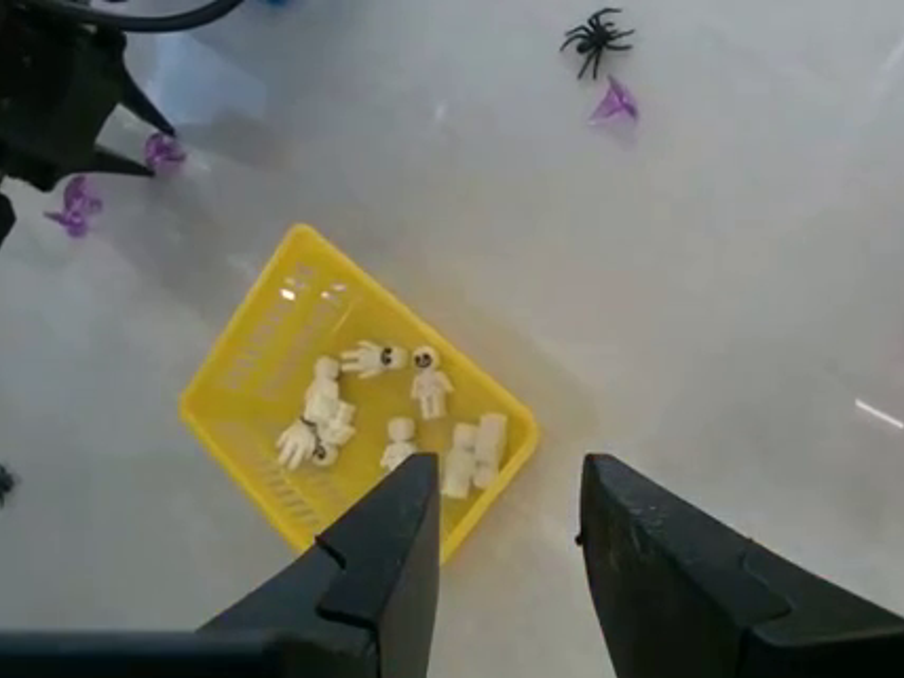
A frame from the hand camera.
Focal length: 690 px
What sign is the black spider at 594,34's horizontal offset from centre if rightward counts as positive, positive or negative? -> positive
From the camera's perspective, should a hand pushing the black spider at 594,34 sideways toward the gripper start on its right or left side? -> right
